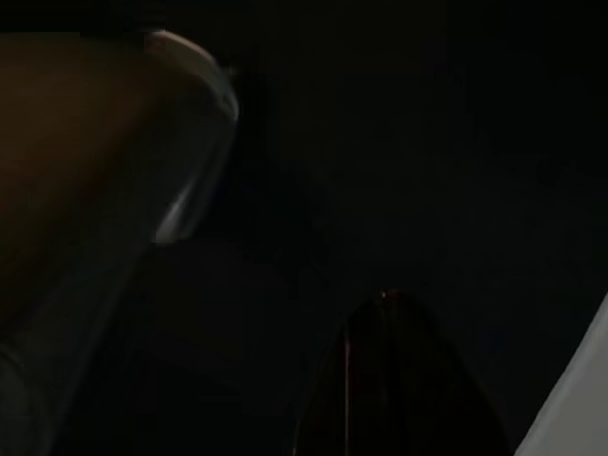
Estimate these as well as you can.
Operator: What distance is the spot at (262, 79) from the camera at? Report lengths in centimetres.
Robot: 58.3
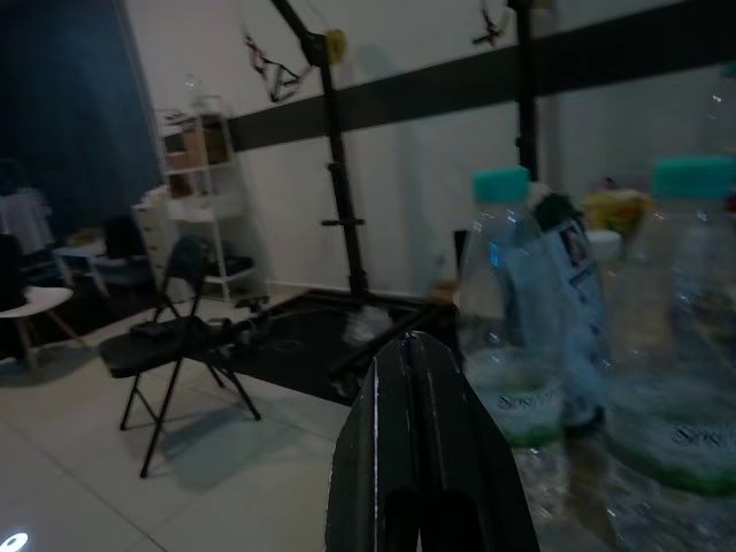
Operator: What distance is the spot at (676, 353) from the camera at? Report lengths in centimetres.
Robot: 19.8
